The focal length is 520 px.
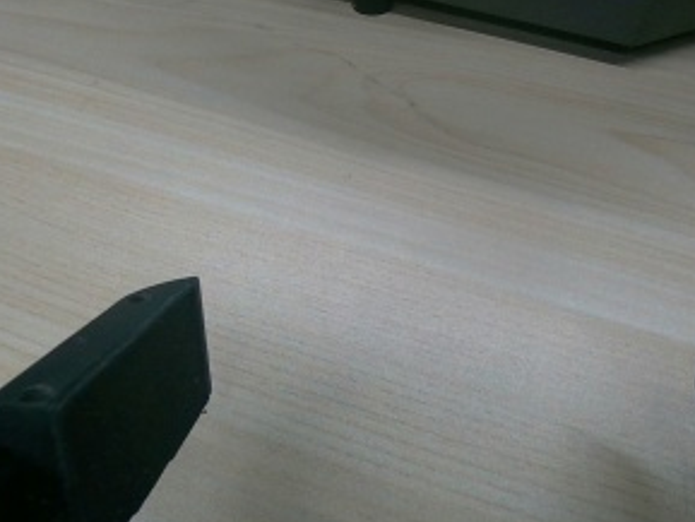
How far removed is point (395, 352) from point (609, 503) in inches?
2.68

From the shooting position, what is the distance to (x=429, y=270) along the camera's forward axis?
0.170 metres

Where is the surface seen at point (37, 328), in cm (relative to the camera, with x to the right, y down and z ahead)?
(-9.0, 2.0, 16.3)

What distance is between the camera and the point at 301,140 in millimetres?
210

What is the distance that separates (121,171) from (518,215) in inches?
5.78

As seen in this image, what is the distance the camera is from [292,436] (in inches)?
5.50

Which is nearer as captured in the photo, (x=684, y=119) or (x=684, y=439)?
(x=684, y=439)

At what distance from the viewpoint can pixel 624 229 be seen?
178mm

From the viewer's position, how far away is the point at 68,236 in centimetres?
18.4

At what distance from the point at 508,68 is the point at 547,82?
1.9 cm

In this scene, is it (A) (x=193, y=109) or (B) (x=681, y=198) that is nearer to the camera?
(B) (x=681, y=198)

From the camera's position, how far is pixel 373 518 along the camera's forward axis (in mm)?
127

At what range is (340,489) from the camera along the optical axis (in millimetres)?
131

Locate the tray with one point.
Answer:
[566,8]

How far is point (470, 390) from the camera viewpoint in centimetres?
14.5

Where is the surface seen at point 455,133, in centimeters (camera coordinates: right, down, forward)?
(4.5, -5.2, 21.1)

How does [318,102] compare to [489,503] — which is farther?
[318,102]

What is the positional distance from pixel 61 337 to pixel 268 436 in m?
0.069
